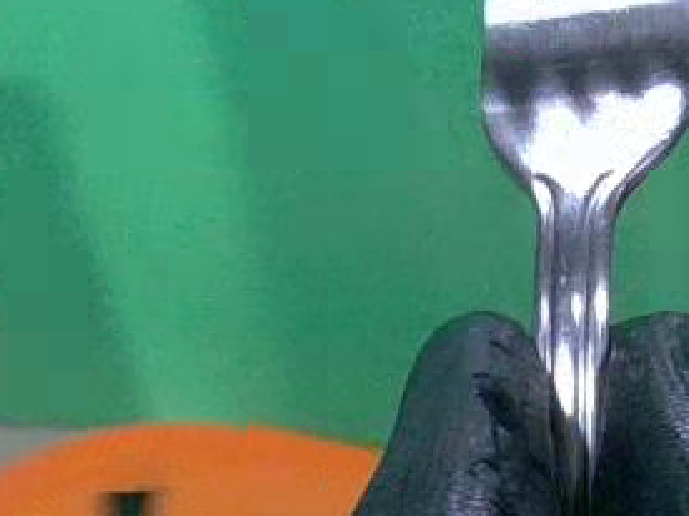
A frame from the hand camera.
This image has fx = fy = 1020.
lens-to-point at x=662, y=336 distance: 8.7 cm
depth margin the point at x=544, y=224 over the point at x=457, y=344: 2.0 cm
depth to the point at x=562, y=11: 11.5 cm
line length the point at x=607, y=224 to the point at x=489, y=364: 3.1 cm
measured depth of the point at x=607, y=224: 10.5 cm
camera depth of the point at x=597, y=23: 11.4 cm
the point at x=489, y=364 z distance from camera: 8.1 cm
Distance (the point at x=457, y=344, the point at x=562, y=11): 4.9 cm
